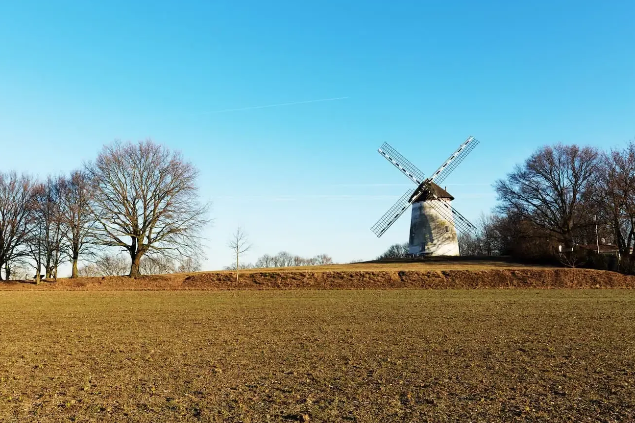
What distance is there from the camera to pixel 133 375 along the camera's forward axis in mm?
10165

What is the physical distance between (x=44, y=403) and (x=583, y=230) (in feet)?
201

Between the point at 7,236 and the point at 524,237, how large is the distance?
201 feet

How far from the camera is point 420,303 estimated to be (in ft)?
86.5

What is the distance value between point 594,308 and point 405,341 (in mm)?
14052

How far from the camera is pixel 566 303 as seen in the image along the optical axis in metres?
25.8

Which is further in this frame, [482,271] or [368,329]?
[482,271]

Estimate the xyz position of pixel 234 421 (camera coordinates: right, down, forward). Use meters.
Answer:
(-1.23, 3.13, 7.28)

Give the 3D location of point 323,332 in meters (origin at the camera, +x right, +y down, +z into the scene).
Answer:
(0.18, 3.96, 15.99)

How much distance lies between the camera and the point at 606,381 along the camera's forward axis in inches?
365

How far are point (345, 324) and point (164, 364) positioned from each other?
8.28 meters

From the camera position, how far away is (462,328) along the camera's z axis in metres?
16.5

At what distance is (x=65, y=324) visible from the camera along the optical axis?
18904 mm

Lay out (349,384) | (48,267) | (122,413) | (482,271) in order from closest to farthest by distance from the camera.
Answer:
(122,413), (349,384), (482,271), (48,267)

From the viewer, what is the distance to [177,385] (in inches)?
369

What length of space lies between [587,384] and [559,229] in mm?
56025

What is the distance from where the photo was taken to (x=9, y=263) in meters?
56.1

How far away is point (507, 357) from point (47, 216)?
5354cm

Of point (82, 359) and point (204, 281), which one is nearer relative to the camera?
point (82, 359)

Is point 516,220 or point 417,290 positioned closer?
point 417,290

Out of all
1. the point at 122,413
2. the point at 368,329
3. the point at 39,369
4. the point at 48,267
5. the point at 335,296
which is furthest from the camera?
the point at 48,267

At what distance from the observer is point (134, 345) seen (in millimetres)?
13864

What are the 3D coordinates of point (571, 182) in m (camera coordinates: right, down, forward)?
(30.74, -3.47, 59.67)
